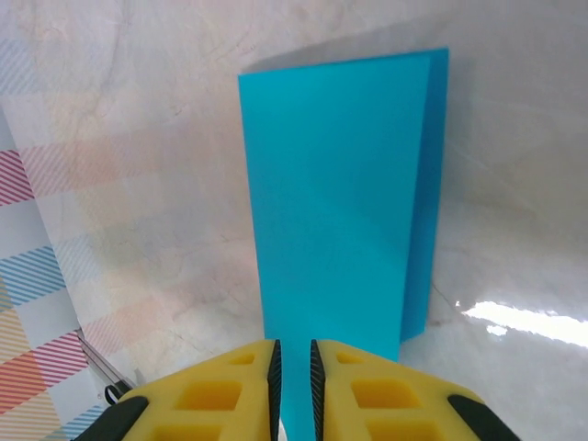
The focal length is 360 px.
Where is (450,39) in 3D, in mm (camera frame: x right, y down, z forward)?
(46, -52, 102)

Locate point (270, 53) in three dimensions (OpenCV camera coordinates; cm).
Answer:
(-0.8, -7.0, 14.9)

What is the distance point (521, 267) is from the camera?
4.23 inches

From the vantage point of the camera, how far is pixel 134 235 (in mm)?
321

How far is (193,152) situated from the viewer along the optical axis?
0.212 m

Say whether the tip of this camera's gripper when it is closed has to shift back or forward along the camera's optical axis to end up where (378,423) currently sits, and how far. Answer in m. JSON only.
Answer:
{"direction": "back", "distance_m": 0.037}

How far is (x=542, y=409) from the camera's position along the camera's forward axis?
0.116m

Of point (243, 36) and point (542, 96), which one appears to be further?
point (243, 36)

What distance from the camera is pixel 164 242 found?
0.919 feet

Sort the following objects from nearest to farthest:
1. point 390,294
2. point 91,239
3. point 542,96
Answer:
point 542,96 → point 390,294 → point 91,239

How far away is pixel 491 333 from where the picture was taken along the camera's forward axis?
0.120m

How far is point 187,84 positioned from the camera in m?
0.196

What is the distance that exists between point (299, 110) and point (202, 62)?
0.084 metres

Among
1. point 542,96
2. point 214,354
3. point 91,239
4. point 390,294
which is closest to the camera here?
point 542,96

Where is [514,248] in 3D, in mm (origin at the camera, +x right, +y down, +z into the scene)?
(67, 8, 107)

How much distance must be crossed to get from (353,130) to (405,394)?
7.4cm

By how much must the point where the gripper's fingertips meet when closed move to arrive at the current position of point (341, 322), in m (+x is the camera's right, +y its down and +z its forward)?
(0.018, 0.003, 0.046)

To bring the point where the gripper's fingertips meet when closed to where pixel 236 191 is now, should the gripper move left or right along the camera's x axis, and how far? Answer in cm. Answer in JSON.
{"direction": "left", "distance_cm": 3.0}

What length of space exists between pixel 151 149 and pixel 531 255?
0.750 feet

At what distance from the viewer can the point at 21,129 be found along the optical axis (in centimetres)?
50.7

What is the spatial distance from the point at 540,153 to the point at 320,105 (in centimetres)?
6.5

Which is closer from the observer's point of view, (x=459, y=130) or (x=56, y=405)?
(x=459, y=130)

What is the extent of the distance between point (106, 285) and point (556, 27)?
1.552 feet

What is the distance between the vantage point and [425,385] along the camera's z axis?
0.065 metres

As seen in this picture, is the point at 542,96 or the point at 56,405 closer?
the point at 542,96

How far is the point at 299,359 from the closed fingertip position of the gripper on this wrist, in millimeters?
80

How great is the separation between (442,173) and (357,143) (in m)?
0.029
